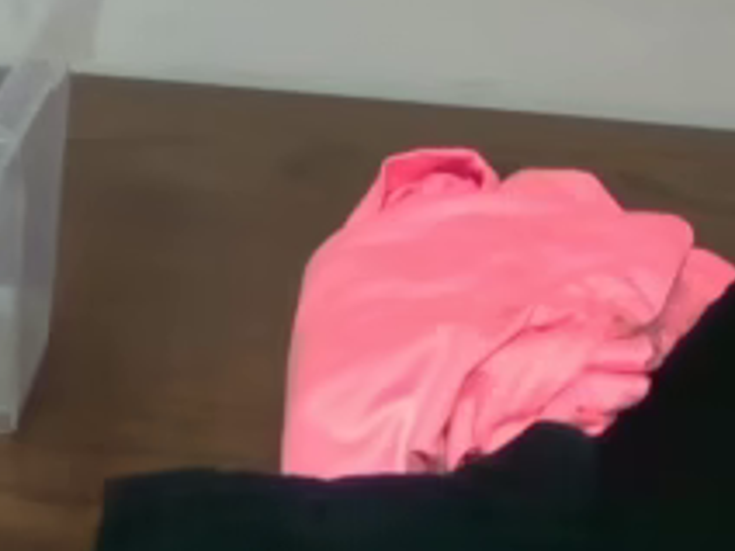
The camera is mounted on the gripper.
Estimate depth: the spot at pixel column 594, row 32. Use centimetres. roughly 61.6 cm
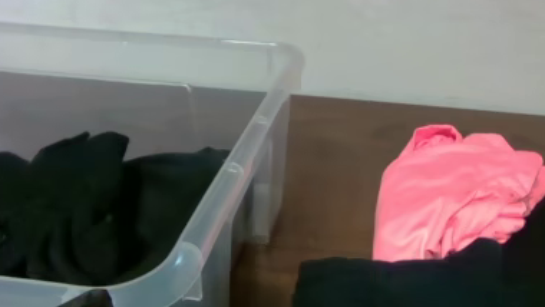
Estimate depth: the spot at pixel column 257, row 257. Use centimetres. roughly 35.8 cm
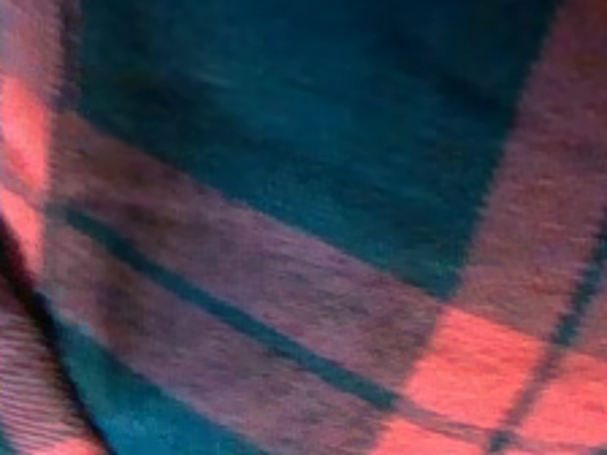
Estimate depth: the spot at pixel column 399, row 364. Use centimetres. roughly 13.8 cm
